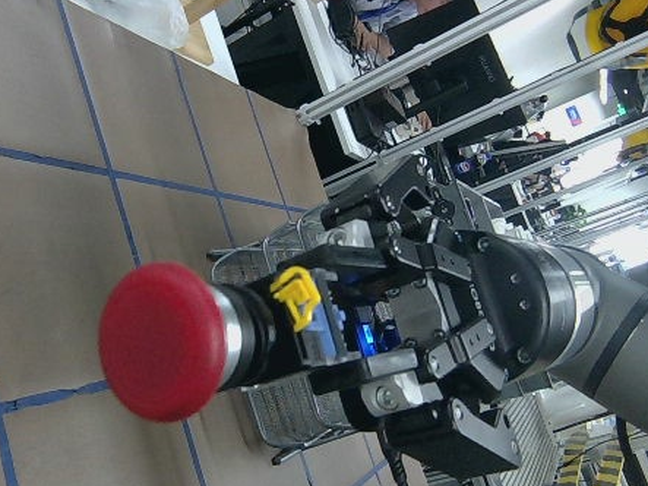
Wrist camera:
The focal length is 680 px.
Would you say pixel [354, 423] or pixel [221, 378] is farther from the camera? Answer: pixel [354, 423]
How much distance separates the camera from pixel [163, 278] (millimeters)? Number only. Answer: 204
How far from the camera would you say pixel [324, 466] is (millimeters)? Number only. Answer: 987
Camera distance of pixel [256, 205] (millimeters)? Number only. Answer: 1105
Tell me how far into the scene pixel [307, 253] sits, measured from the camera. (in millimeters) Number only. Answer: 248
how far pixel [221, 378] from pixel [341, 467]
(in millimeters) Number only. Answer: 884
